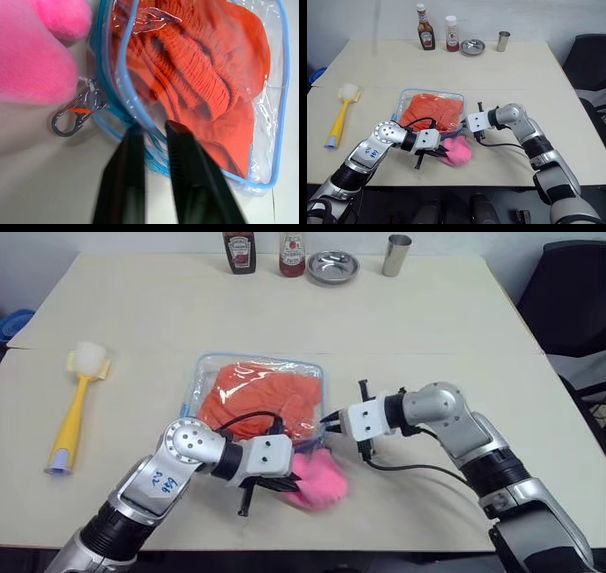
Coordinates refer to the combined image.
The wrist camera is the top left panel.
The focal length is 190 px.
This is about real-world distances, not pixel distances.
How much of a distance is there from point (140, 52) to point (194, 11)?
6.8 cm

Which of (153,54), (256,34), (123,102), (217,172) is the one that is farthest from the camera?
(256,34)

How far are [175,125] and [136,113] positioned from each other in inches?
0.79

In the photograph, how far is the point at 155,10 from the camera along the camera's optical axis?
144 mm

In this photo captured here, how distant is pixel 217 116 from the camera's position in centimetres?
15.8

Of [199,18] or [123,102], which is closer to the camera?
[123,102]

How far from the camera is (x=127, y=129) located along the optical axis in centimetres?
8.1

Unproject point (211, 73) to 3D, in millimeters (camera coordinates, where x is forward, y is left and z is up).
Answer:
(152, -54, 32)

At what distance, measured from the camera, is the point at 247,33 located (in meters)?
0.187

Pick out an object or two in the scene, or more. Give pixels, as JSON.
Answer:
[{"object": "small metal clip", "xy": [74, 117]}]

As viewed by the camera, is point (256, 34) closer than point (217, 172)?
No

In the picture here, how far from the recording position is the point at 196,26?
15.8 centimetres

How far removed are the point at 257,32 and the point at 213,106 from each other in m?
0.108

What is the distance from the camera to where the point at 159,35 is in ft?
0.463

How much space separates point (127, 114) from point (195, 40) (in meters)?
0.103

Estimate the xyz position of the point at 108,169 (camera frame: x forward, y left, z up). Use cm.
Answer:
(6.9, 1.5, -2.2)

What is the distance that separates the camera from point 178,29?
0.151 meters

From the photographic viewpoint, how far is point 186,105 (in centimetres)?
14.5
